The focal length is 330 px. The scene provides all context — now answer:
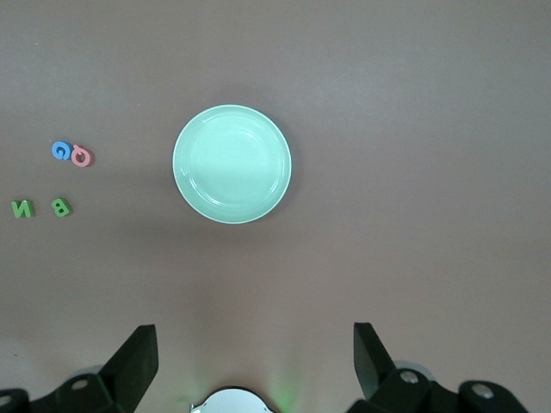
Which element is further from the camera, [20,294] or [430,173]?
[20,294]

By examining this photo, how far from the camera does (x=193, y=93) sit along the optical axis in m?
0.553

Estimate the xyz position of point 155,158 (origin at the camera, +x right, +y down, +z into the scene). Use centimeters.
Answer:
(-21.3, -8.6, 57.9)

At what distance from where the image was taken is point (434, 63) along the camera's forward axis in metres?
0.533

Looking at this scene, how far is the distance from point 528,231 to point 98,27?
0.814 m

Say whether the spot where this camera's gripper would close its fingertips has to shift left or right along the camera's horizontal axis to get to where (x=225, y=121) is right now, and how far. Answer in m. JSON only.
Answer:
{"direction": "left", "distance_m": 0.075}

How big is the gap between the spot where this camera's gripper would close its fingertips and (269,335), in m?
0.525

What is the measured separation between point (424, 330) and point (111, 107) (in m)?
0.705

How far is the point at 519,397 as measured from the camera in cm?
67.2

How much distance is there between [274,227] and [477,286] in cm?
39.7

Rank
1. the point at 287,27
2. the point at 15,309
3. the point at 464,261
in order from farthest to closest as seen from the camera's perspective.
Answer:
the point at 15,309
the point at 464,261
the point at 287,27

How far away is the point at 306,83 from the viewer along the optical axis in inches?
21.47

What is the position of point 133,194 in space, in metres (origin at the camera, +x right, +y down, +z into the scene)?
(-0.257, -0.023, 0.595)

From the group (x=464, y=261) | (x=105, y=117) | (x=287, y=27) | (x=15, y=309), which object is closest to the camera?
(x=287, y=27)

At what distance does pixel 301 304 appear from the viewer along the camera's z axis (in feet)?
2.086

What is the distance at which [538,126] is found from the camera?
0.551 meters

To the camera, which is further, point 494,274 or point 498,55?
point 494,274

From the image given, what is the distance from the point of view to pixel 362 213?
0.593 m

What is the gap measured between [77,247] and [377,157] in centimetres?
57.1

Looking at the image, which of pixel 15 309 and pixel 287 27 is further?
pixel 15 309

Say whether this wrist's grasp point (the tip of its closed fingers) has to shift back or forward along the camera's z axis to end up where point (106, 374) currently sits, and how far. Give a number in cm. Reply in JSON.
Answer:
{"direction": "back", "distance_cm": 5.0}

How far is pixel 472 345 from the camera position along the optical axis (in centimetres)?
64.8

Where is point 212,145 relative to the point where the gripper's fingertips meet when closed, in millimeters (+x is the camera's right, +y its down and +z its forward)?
(-101, -166, 405)

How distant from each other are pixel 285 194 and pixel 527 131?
0.420 metres

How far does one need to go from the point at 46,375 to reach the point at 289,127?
71.0 centimetres

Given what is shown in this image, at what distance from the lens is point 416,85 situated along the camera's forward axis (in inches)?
21.32

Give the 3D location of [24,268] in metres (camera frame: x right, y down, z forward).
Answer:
(-0.485, 0.116, 0.633)
